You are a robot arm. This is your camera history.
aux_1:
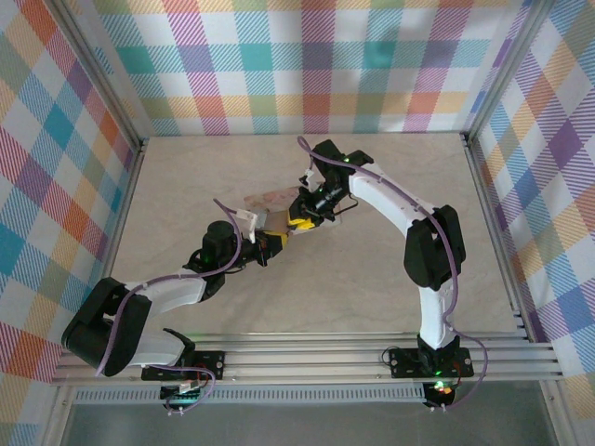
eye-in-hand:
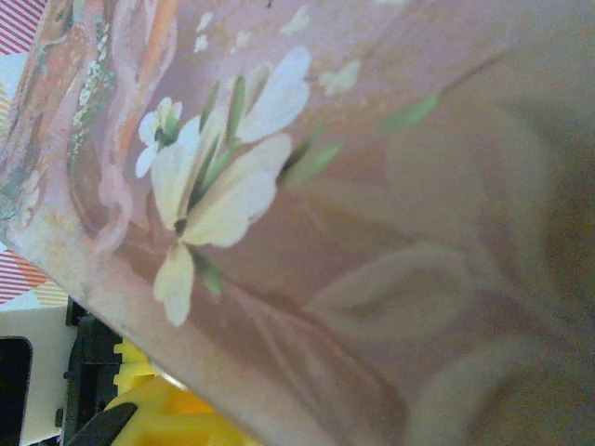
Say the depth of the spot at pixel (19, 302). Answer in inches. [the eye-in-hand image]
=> 23.4 in
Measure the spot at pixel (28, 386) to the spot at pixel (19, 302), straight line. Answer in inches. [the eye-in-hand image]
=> 23.1 in
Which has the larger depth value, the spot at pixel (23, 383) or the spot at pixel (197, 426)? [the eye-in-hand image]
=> The spot at pixel (23, 383)
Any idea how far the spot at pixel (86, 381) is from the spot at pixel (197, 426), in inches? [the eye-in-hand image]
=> 4.3 in
